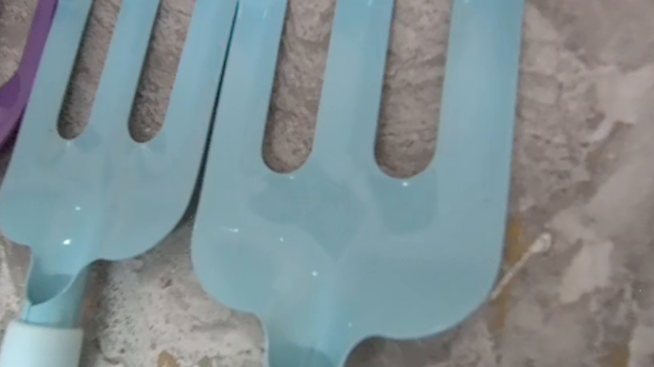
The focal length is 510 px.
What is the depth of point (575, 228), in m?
0.095
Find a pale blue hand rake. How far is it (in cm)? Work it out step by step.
Location: (354, 253)
Endpoints: (194, 225), (504, 226)
Apparent size = √((504 − 194)² + (226 − 225)²) = 310 px
Actual size ≈ 6.5 cm
Distance from the camera = focal length × actual size / apparent size = 510 × 6.5 / 310 = 10.7 cm
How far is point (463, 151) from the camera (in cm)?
10.0
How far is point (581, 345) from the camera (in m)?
0.091
